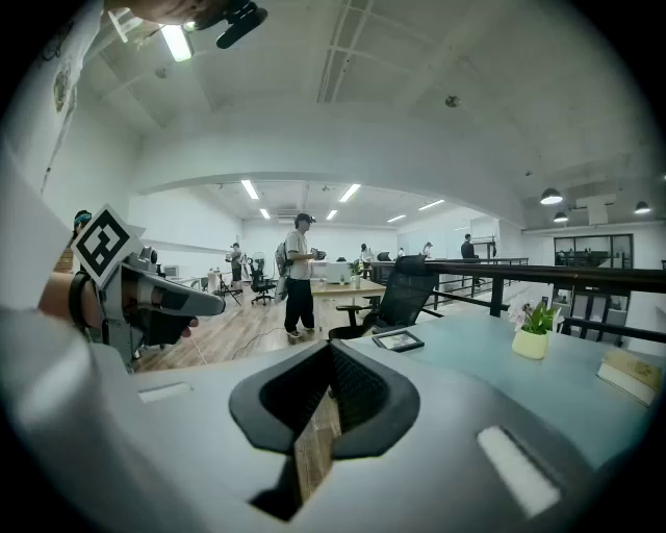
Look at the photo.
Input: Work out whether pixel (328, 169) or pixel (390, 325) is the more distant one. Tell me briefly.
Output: Pixel (328, 169), by depth.
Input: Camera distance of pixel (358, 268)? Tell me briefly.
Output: Roughly 1.64 metres from the viewpoint.
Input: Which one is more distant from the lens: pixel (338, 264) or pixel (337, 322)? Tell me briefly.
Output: Pixel (337, 322) is the farther one.
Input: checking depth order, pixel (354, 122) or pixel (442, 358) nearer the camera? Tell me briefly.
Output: Pixel (442, 358), I think.
